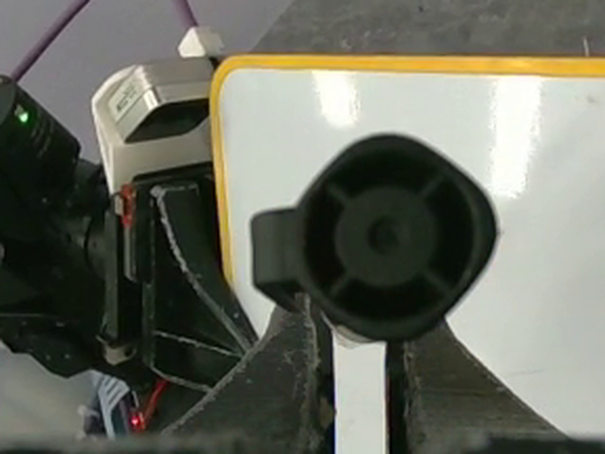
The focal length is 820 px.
Relative to the camera, the spot at <243, 3> sits at a depth of 860 mm.
The distance from the camera to the spot at <178, 300> is 410 mm.
The spot at <229, 193> and the spot at <243, 3> sit about 532 mm from each other.
The spot at <229, 193> lies at roughly 378 mm from the camera.
Looking through the camera, the spot at <539, 26> is about 537 mm away.
The spot at <9, 227> lies at roughly 435 mm from the camera.
The camera sees the spot at <400, 17> at a depth of 656 mm.
Seen from the camera, the spot at <26, 9> lies at a depth of 795 mm.
